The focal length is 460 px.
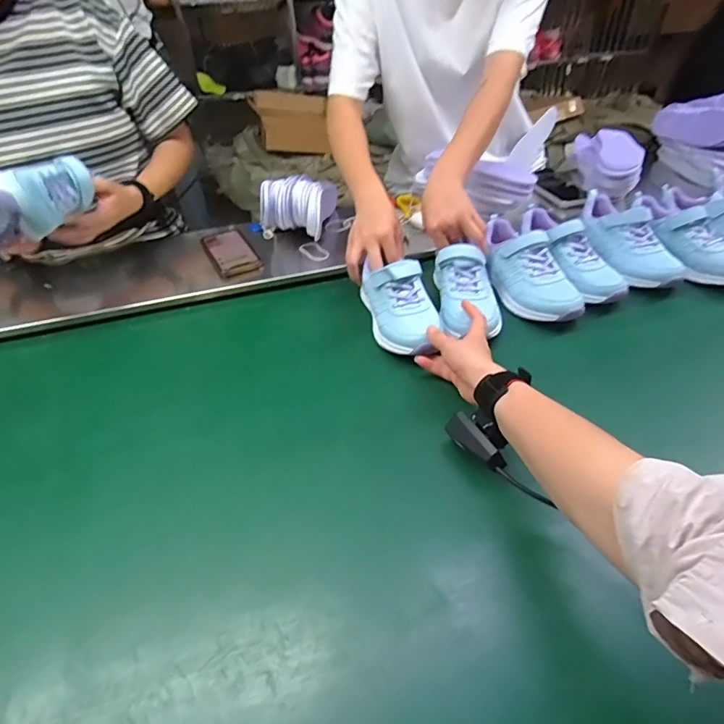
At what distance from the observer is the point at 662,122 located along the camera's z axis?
1.02 m

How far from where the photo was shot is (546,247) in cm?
69.8

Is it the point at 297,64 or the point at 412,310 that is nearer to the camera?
the point at 412,310

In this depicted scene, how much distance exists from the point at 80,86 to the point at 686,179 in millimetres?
1206

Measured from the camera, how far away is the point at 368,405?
57.5 centimetres

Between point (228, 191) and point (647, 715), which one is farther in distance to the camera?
point (228, 191)

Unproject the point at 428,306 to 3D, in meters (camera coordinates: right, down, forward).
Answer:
(0.093, -0.077, 0.644)

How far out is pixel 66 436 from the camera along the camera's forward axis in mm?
567

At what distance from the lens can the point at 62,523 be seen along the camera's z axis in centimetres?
46.8

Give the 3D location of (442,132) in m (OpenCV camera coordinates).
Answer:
(0.159, -0.454, 0.910)

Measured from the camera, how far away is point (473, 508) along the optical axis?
46.7 cm

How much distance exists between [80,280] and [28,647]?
67.7 cm

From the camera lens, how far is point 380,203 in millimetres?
733

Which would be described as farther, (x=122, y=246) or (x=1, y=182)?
(x=122, y=246)

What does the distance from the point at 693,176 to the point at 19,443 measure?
1.30 meters

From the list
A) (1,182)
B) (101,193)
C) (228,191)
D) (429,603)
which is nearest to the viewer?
(429,603)

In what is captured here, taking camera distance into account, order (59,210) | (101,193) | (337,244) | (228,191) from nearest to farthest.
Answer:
1. (59,210)
2. (101,193)
3. (337,244)
4. (228,191)

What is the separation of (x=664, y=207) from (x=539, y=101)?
1959 mm

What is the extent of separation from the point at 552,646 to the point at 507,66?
0.80m

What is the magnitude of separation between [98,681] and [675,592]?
0.41 meters

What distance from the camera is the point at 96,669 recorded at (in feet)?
1.21

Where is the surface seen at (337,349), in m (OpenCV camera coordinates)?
(-0.035, -0.018, 0.673)

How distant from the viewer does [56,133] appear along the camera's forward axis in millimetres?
803
